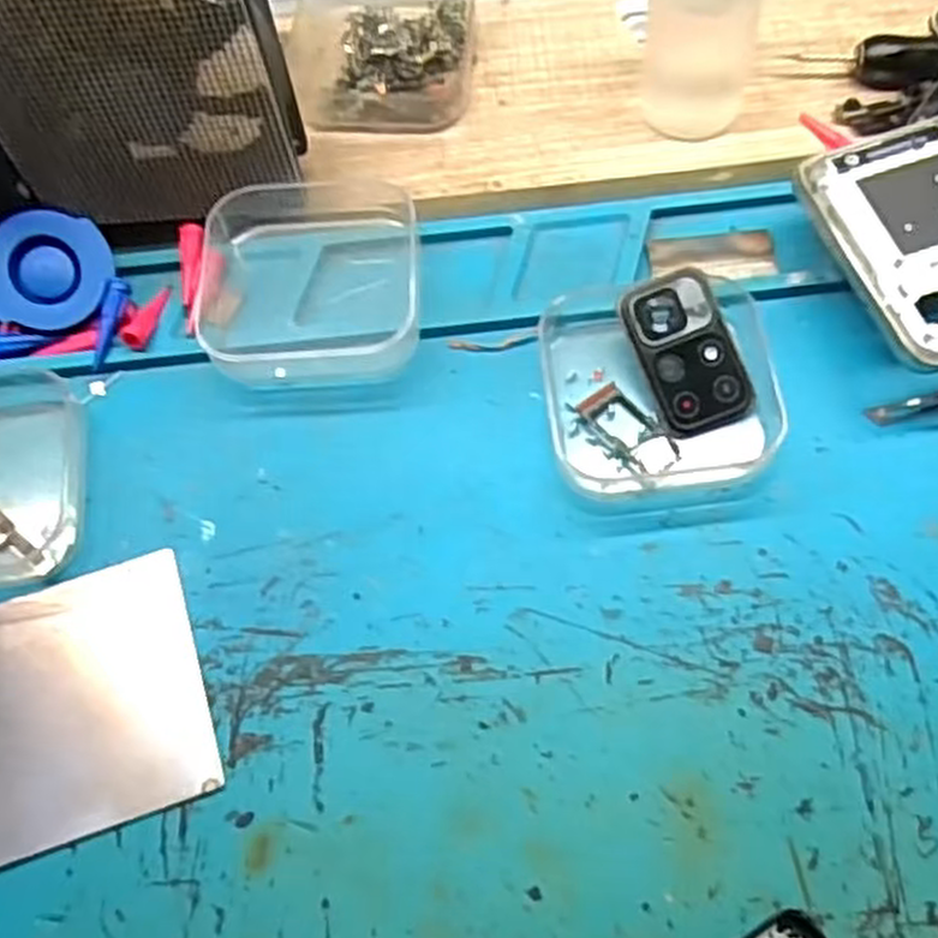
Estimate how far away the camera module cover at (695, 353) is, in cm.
25.4
